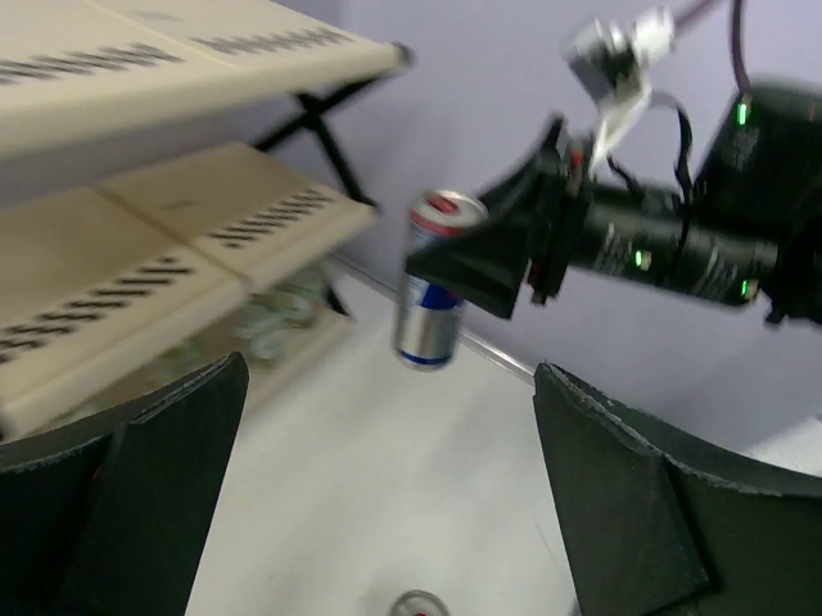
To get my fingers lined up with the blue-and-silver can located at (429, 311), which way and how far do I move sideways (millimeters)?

right by 18

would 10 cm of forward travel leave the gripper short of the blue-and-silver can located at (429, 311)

Yep.

